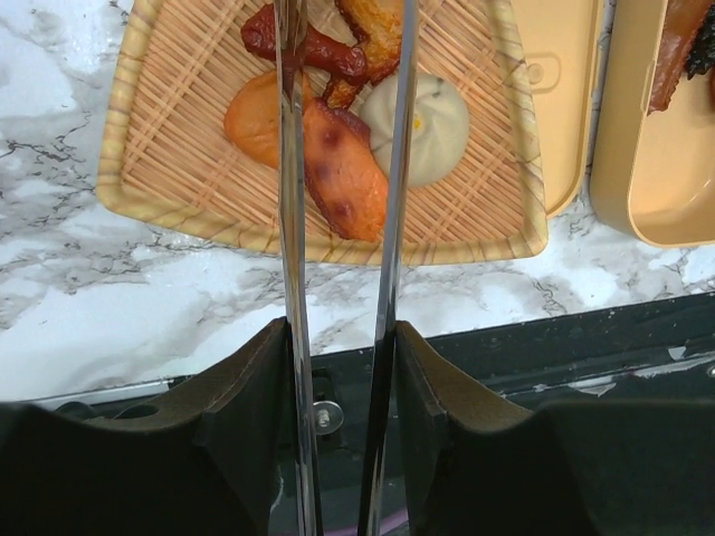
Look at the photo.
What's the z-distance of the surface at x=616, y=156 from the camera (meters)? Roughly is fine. 0.26 m.
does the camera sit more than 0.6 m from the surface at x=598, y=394 No.
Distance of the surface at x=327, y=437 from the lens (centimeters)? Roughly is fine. 33 cm.
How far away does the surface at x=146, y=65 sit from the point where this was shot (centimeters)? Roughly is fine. 21 cm.
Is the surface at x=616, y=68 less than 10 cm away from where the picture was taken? No.
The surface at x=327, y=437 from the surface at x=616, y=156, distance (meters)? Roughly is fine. 0.27 m.
